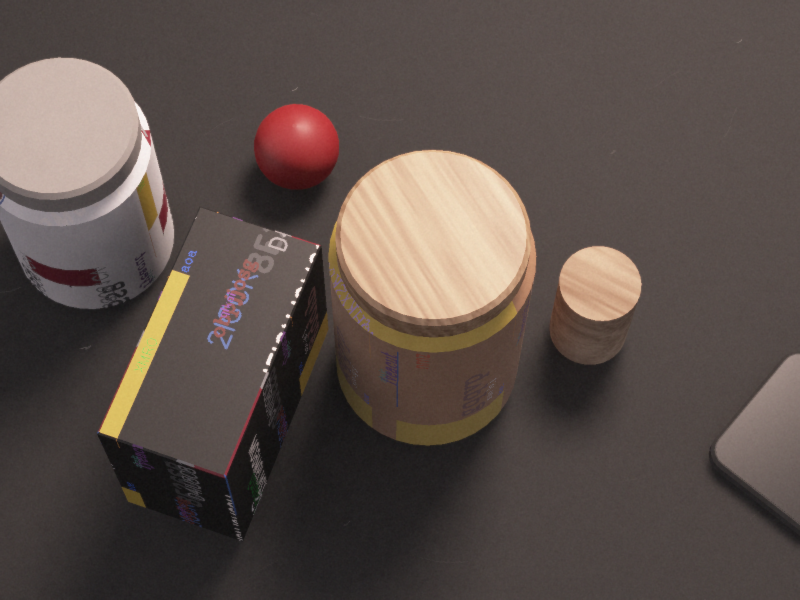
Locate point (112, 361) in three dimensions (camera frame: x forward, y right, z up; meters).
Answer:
(0.781, -0.130, -0.028)

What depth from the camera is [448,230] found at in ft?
2.16

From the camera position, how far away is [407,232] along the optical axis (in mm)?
659

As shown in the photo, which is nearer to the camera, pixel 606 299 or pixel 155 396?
pixel 155 396

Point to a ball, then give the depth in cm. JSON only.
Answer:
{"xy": [296, 147], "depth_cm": 78.4}

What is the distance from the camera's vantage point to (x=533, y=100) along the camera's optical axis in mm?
838

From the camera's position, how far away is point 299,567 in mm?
743

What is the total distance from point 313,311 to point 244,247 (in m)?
0.05

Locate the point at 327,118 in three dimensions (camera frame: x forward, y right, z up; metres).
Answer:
(0.801, -0.034, 0.084)

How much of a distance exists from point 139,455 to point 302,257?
104mm

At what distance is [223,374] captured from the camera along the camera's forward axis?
683 millimetres

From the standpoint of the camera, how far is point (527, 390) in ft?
2.55

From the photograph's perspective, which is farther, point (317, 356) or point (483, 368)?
point (317, 356)

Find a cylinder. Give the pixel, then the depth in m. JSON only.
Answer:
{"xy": [594, 304], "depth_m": 0.739}

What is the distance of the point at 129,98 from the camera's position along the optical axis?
0.71 meters

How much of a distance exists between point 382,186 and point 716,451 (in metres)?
0.20

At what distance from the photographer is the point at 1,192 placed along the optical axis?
2.316 ft

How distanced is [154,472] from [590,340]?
200 mm

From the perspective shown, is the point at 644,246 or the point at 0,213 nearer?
the point at 0,213
